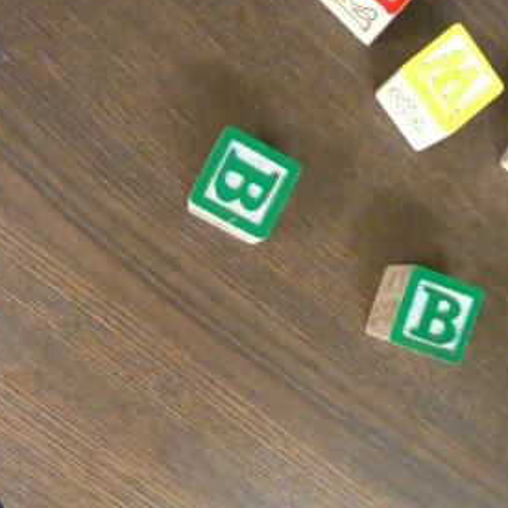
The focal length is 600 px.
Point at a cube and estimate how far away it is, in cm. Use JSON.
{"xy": [423, 311], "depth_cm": 22.0}
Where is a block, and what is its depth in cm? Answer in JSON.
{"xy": [444, 85], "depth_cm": 21.6}
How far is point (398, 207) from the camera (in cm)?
24.7
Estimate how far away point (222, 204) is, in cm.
20.7
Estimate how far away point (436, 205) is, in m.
0.25
